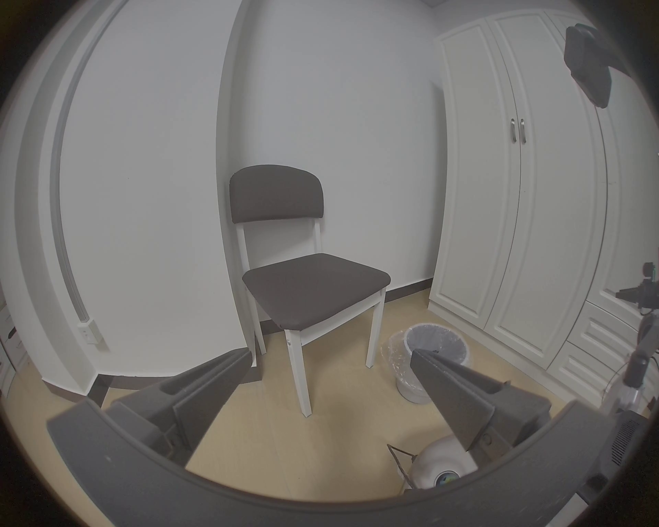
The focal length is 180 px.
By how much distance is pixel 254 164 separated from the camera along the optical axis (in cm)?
63.2

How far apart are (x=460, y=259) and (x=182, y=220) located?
46.64 inches

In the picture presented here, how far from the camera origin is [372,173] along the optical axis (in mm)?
855

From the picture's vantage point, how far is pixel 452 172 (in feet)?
2.494

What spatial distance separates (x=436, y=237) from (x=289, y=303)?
1280mm

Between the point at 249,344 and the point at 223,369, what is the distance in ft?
2.082

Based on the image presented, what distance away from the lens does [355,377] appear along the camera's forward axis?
2.135ft

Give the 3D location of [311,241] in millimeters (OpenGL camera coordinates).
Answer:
(-86, 107, -830)

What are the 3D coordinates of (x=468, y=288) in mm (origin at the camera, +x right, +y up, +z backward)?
(744, -130, -795)

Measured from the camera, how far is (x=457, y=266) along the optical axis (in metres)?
0.849

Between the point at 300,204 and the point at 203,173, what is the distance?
1.238 feet

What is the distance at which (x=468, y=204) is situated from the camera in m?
0.727

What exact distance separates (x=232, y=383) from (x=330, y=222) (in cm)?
82.6

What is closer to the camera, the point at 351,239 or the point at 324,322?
the point at 324,322

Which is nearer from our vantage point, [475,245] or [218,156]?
[218,156]

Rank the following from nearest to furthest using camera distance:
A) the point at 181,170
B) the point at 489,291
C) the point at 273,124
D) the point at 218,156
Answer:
the point at 181,170, the point at 218,156, the point at 273,124, the point at 489,291

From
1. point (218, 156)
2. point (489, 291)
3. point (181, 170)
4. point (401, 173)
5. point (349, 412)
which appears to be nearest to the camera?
point (181, 170)

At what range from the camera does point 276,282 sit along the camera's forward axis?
505 mm

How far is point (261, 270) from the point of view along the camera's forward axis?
596mm

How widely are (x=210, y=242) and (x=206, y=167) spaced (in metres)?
0.197

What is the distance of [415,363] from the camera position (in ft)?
0.275

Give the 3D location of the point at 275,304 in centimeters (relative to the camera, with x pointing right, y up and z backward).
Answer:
(-12.4, -9.3, -39.0)

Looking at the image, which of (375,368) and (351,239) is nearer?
(375,368)
